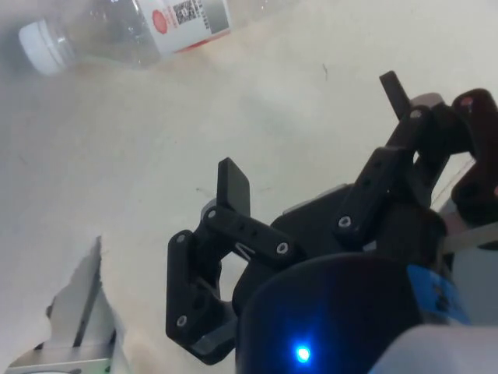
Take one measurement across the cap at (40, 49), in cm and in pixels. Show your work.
Actual size ~ 1.9 cm
Opposite edges: (27, 56), (56, 42)
Size in pixels = sqrt((56 - 27)**2 + (56 - 42)**2) = 32 px
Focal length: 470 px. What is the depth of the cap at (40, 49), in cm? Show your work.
Depth = focal length * actual size / size in pixels = 470 * 1.9 / 32 = 27.9 cm
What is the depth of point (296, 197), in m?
0.509
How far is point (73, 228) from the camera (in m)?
0.427
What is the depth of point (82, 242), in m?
0.441
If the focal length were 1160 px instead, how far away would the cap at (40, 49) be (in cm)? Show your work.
Depth = focal length * actual size / size in pixels = 1160 * 1.9 / 32 = 68.9 cm
